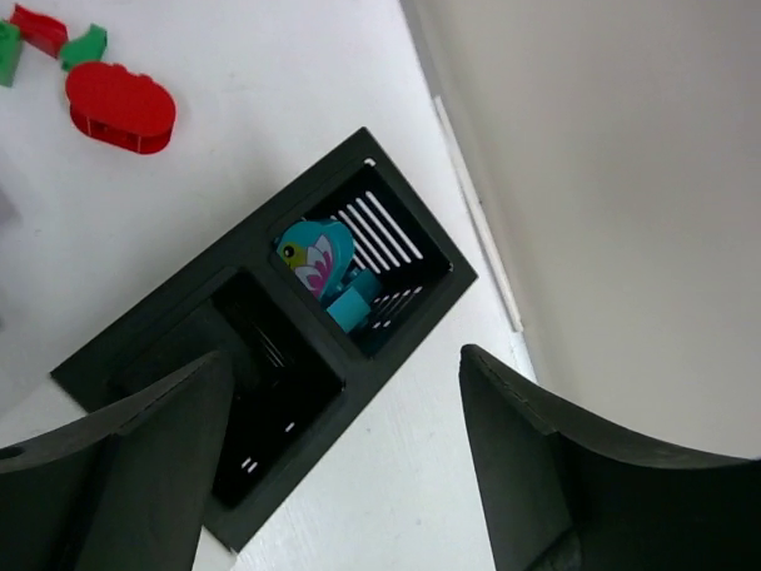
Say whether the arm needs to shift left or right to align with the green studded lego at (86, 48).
Left, I think.
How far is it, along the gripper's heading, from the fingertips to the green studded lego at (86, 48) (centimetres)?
Around 24.2 centimetres to go.
